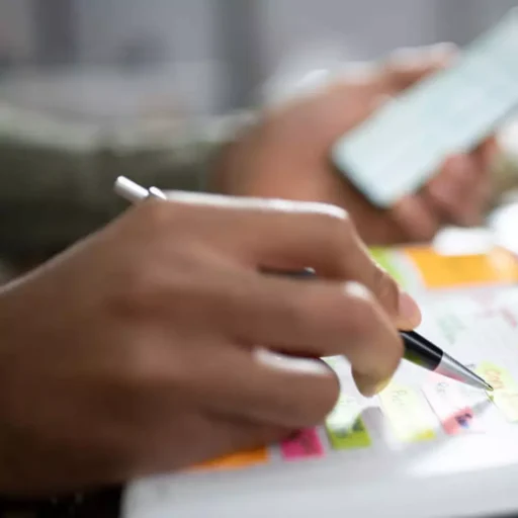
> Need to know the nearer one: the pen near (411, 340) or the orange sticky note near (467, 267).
pen
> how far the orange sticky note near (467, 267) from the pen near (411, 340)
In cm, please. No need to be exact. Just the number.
14
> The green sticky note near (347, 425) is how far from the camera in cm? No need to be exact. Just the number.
39
